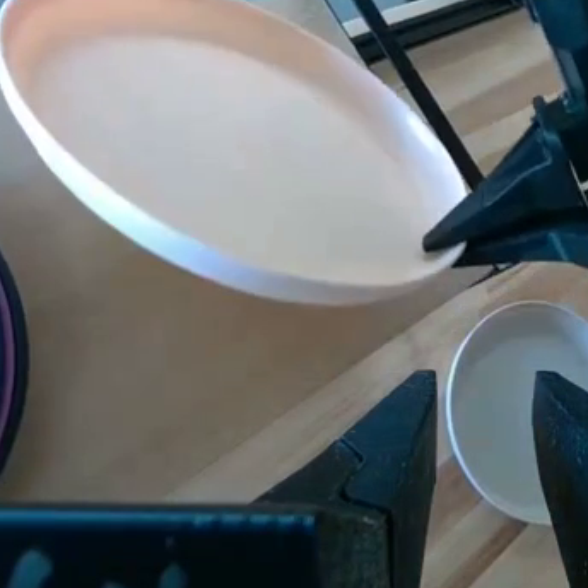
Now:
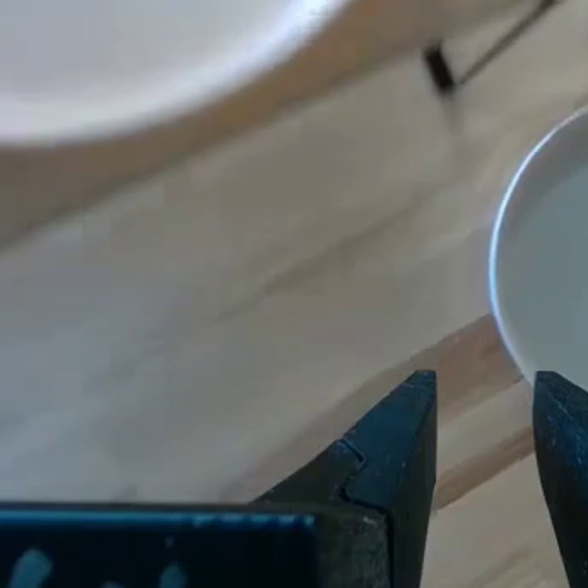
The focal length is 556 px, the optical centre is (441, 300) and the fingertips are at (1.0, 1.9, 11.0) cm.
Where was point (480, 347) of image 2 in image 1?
[450, 481]
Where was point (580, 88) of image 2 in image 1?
[481, 303]
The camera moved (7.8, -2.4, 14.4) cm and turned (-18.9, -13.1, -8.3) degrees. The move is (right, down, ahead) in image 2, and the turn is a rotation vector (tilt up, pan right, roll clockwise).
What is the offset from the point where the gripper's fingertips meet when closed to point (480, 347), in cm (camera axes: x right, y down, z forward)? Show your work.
Same point in image 1: (450, 481)
Lens distortion: small
With the camera's turn undone = (450, 481) rotated by (18.9, 13.1, 8.3) degrees = (564, 302)
Disparity in x = 564 − 480 = 84 px
Pixels from centre = 564 − 441 = 123 px
Depth = (focal length × move right − pixels from centre × move ahead) / disparity = (556 × 7.8 − 123 × 14.4) / 84 = (4336.8 − 1771.2) / 84 = 2565.6 / 84 = 30.5 cm
Right of the camera = (x − centre x) × depth / focal length = (480 − 441) × 30.5 / 556 = 2.1 cm
Down from the camera = (y − centre y) × depth / focal length = (347 − 300) × 30.5 / 556 = 2.6 cm
From the fingertips = (right, down, depth) − fingertips = (2.1, 2.6, 30.5) − (1.0, 1.9, 11.0) = (1.1, 0.7, 19.5) cm
If I closed now, would that point be between the fingertips? no
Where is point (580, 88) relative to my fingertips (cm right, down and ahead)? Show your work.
Same point in image 1: (481, 303)
Lens distortion: small
With the camera's turn undone = (481, 303) rotated by (18.9, 13.1, 8.3) degrees = (633, 125)
Disparity in x = 633 − 580 = 53 px
Pixels from centre = 633 − 441 = 192 px
Depth = (focal length × move right − pixels from centre × move ahead) / disparity = (556 × 7.8 − 192 × 14.4) / 53 = (4336.8 − 2764.8) / 53 = 1572 / 53 = 29.7 cm
Right of the camera = (x − centre x) × depth / focal length = (580 − 441) × 29.7 / 556 = 7.4 cm
Down from the camera = (y − centre y) × depth / focal length = (88 − 300) × 29.7 / 556 = -11.3 cm
From the fingertips = (right, down, depth) − fingertips = (7.4, -11.3, 29.7) − (1.0, 1.9, 11.0) = (6.4, -13.2, 18.7) cm
If I closed now, would that point be between the fingertips? no
